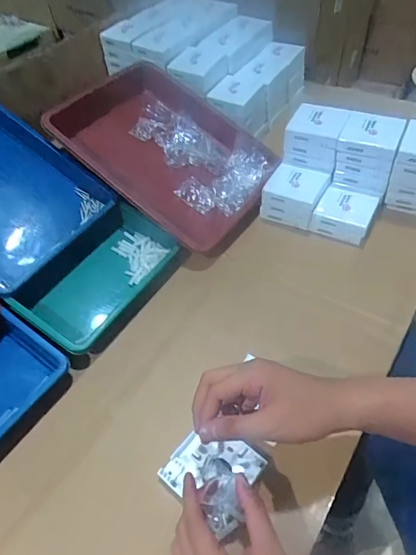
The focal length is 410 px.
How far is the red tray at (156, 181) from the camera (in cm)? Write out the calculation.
Opposite edges: (84, 92), (252, 222)
True size ≈ 36.6 cm
Apparent size = √((252 − 84)² + (222 − 92)²) = 212 px
Distance from the camera = focal length × true size / apparent size = 410 × 36.6 / 212 = 70.8 cm
